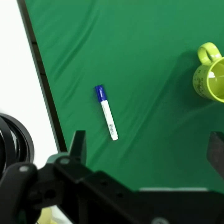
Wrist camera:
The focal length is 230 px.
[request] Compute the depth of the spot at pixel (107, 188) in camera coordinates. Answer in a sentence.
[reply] Judging by eye, the spot at pixel (107, 188) is 3.5 inches from the camera.
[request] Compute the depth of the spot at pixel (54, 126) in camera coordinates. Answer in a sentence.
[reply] Judging by eye, the spot at pixel (54, 126) is 23.0 inches from the camera.
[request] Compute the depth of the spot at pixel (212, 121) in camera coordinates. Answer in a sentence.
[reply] Judging by eye, the spot at pixel (212, 121) is 20.4 inches from the camera.
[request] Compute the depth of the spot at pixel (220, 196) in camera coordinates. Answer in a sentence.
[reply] Judging by eye, the spot at pixel (220, 196) is 3.7 inches from the camera.
